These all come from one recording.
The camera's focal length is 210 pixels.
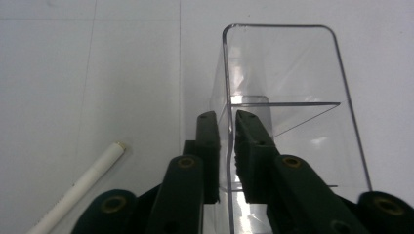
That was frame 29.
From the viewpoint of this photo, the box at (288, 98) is 8.3 in away.
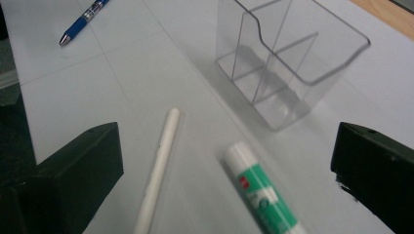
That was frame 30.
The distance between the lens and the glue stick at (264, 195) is 7.0 in.
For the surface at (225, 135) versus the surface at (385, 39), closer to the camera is the surface at (225, 135).
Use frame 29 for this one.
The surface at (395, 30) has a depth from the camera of 9.5 in.
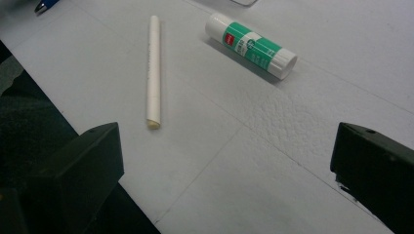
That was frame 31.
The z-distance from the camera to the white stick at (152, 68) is 8.5 in.
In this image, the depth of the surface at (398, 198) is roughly 2.5 in.
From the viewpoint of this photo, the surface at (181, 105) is 8.1 in away.
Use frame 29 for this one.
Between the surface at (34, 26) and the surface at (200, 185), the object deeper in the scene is the surface at (34, 26).
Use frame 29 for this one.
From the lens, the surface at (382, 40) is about 9.3 in away.
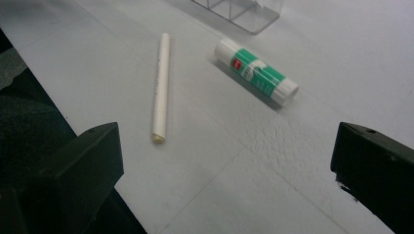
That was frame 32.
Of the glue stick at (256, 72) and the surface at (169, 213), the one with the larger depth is the glue stick at (256, 72).
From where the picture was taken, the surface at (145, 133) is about 8.3 in away.
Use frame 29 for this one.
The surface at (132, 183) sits 7.2 in from the camera.
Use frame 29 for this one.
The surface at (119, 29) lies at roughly 8.8 in from the camera.
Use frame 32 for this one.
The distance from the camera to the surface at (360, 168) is 3.0 in.
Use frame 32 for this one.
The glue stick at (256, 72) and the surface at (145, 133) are 4.9 in apart.
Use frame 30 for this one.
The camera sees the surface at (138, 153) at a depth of 8.7 in.
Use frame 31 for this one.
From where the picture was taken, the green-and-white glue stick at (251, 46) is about 7.7 in away.
